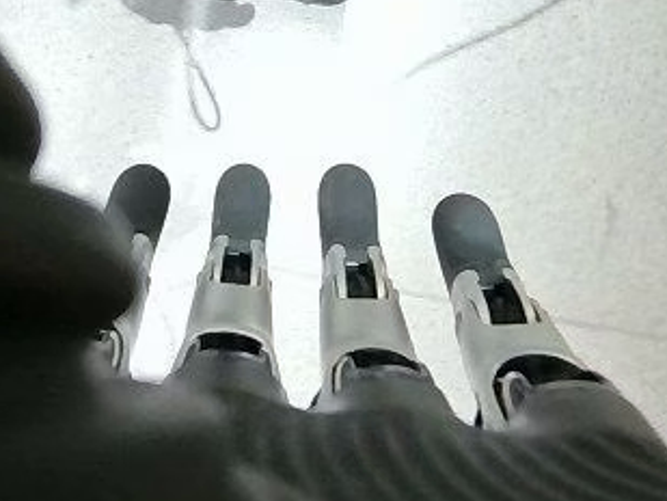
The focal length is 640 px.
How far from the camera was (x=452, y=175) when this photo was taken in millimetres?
518

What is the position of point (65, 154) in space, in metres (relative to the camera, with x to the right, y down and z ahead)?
(-0.203, -0.072, 0.460)

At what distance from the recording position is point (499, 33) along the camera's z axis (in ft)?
1.62

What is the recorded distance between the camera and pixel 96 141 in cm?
46.3

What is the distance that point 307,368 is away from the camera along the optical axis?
54.4 centimetres

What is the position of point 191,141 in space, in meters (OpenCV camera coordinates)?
(-0.108, -0.084, 0.477)

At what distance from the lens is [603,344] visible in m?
0.58

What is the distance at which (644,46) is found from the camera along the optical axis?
20.29 inches

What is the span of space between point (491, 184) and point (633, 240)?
0.410 feet

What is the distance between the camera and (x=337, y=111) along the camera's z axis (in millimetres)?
490

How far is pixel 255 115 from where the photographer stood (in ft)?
1.58

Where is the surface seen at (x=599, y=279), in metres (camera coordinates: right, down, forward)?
(0.209, 0.020, 0.560)

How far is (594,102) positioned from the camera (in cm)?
52.1
